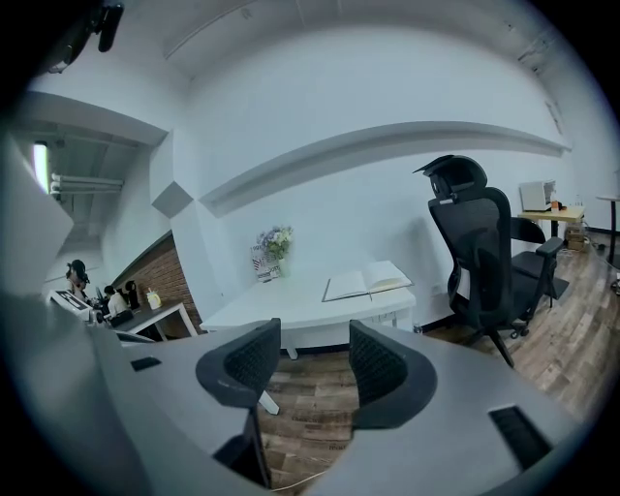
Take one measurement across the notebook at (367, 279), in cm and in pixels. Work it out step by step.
Physical size ≈ 28.8 cm
Opposite edges: (326, 288), (401, 272)
Apparent size = √((401 − 326)² + (288 − 272)²) = 77 px
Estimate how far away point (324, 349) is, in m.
1.074
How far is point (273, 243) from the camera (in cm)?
84.9
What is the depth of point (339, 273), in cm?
70.2
